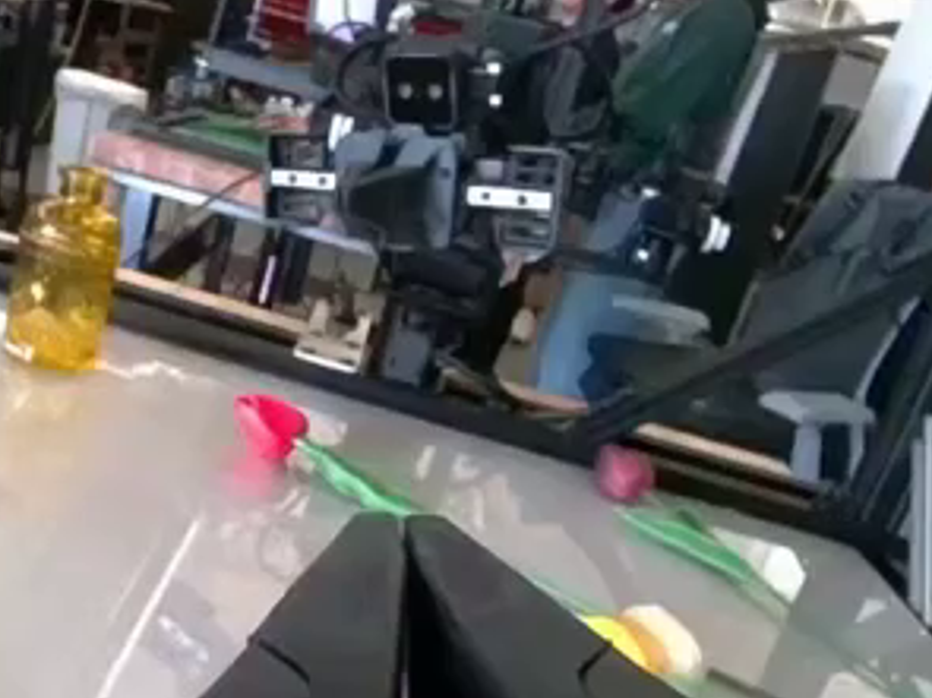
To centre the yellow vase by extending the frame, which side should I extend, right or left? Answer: left
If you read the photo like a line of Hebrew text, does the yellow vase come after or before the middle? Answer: after
